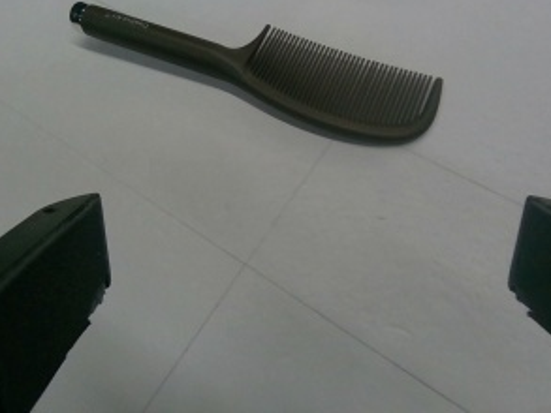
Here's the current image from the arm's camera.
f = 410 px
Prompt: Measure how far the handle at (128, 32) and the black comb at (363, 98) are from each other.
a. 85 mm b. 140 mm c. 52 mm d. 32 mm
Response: b

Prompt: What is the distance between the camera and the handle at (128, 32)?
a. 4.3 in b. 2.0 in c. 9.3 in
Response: c

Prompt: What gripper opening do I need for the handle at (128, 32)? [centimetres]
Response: 1.7 cm

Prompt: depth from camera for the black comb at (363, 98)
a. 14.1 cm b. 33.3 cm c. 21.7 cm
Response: c

